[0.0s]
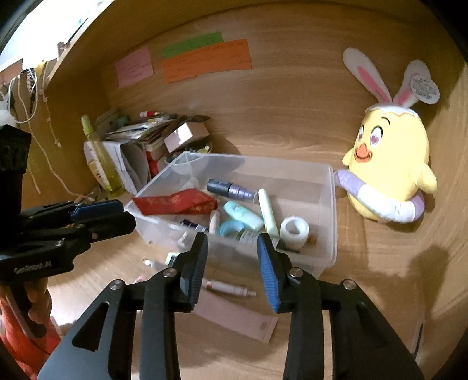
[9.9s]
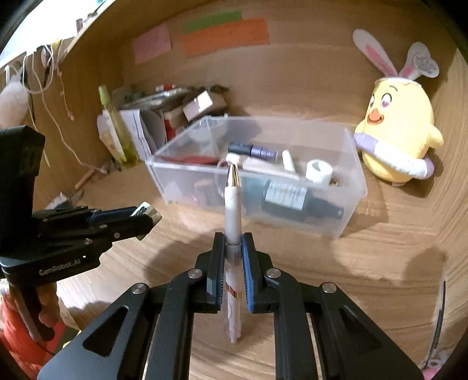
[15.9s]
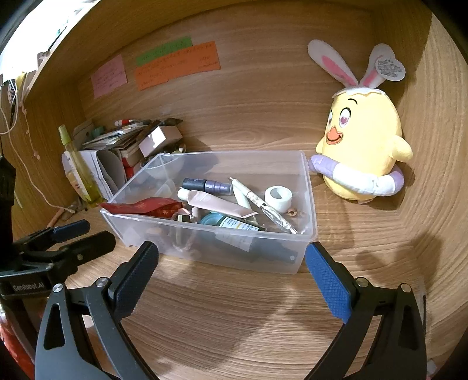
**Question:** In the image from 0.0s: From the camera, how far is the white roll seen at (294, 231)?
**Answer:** 9.1 in.

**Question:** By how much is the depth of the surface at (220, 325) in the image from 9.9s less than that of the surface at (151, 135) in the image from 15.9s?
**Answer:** 7.9 in.

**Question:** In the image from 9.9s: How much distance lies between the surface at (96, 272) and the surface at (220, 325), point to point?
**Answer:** 7.4 in.

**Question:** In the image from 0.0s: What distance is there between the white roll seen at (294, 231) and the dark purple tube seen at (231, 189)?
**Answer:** 5.0 in.

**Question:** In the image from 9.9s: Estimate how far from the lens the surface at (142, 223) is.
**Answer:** 5.8 in.

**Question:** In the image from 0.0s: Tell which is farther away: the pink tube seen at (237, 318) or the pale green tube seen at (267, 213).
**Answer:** The pale green tube.

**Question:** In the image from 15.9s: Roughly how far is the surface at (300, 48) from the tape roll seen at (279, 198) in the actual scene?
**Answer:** 10.9 in.

